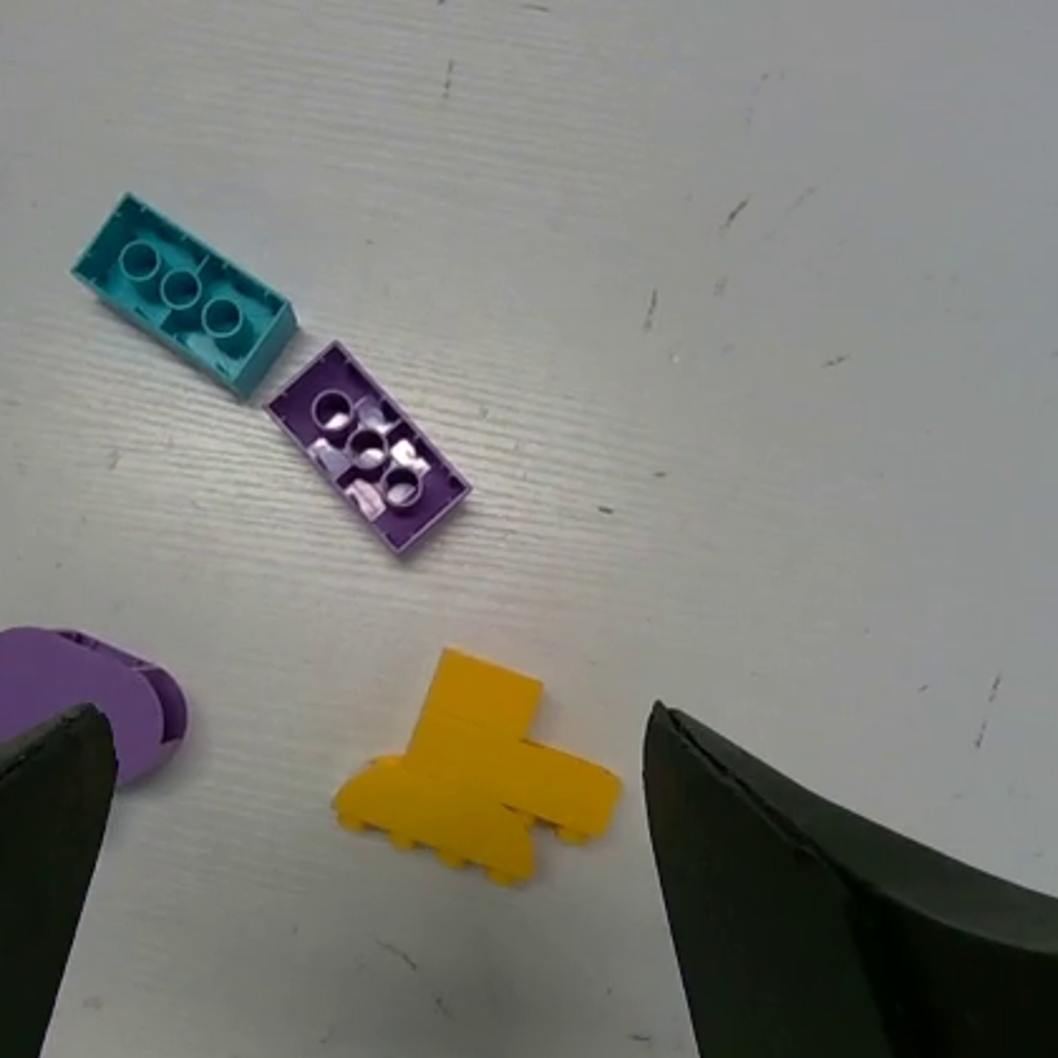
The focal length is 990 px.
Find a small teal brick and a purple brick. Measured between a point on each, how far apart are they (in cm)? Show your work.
Small teal brick: at (230, 326), depth: about 31.9 cm
Purple brick: at (348, 426), depth: about 30.8 cm
Offset in the image plane: about 5.3 cm
Depth offset = 31.9 - 30.8 = 1.1 cm
Straight-line distance = sqrt(offset in the image plane^2 + depth offset^2) = sqrt(5.3^2 + 1.1^2) = 5.4 cm
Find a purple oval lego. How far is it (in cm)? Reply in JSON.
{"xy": [28, 673], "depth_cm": 29.7}
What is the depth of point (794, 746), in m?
0.324
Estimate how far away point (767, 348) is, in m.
0.329
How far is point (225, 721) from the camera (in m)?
0.327
